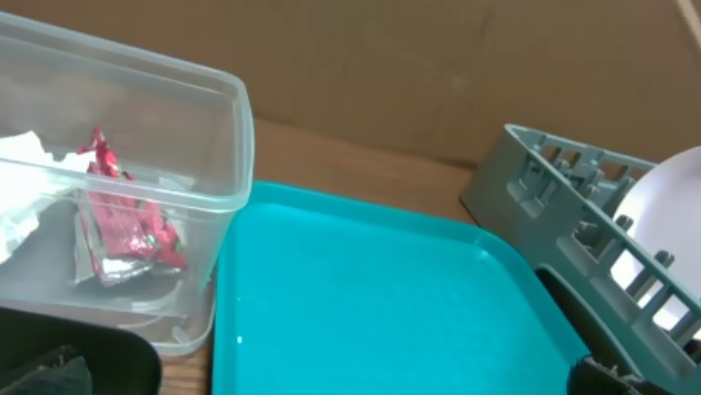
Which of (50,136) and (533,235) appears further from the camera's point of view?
(533,235)

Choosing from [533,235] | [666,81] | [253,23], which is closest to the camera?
[533,235]

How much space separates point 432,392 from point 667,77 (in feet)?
2.02

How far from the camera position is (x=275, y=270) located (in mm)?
379

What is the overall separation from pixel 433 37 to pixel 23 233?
48.9cm

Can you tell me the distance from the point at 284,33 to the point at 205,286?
0.35 metres

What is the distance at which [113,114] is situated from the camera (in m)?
0.39

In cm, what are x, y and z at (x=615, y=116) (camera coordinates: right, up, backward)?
(37.8, 11.6, -72.5)

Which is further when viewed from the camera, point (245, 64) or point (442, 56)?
point (442, 56)

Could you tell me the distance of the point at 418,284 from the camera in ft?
1.41

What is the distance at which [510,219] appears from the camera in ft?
1.76

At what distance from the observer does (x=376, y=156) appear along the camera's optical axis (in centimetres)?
63.7

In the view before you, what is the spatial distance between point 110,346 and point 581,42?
0.64 meters

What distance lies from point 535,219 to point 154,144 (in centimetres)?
36.4

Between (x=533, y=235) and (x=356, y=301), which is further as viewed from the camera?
(x=533, y=235)

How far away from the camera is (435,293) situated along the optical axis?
42.7cm

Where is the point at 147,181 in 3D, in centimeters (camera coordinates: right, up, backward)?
(-16.9, 1.3, -40.8)

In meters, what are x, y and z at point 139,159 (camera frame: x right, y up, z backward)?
(-0.176, 0.031, -0.410)

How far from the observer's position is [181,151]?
41.2cm

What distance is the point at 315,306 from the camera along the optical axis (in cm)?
36.2

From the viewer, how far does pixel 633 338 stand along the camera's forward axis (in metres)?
0.39

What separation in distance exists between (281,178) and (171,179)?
0.393ft

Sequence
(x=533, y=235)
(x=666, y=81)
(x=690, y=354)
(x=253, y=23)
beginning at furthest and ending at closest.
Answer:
(x=666, y=81), (x=253, y=23), (x=533, y=235), (x=690, y=354)
